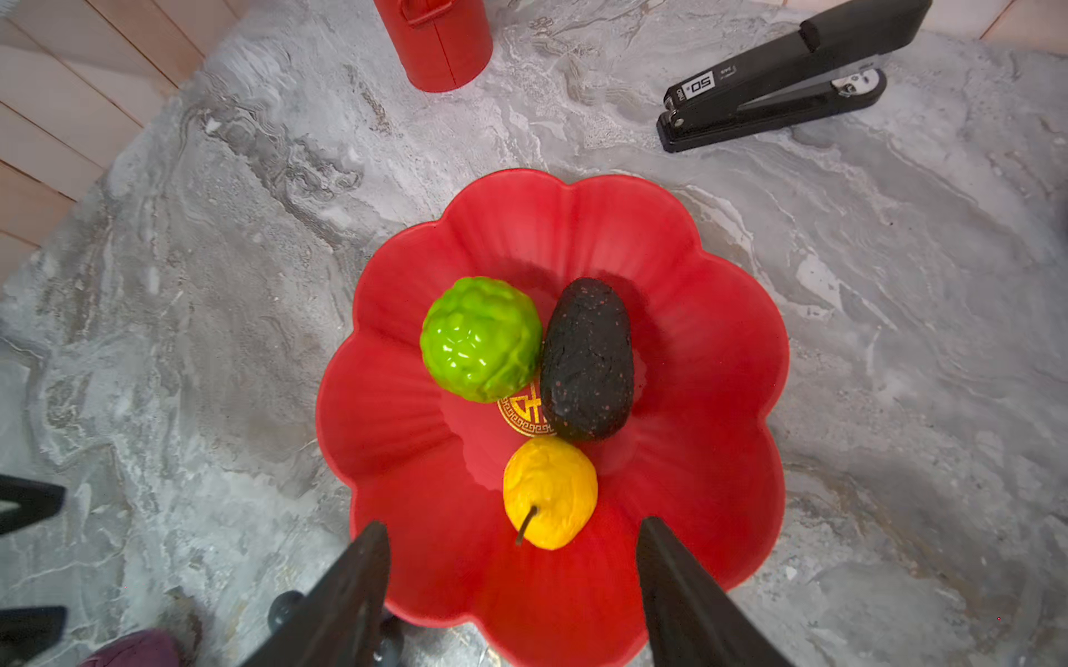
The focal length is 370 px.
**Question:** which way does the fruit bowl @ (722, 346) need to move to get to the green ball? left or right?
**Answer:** left

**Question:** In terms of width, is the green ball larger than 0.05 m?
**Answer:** yes

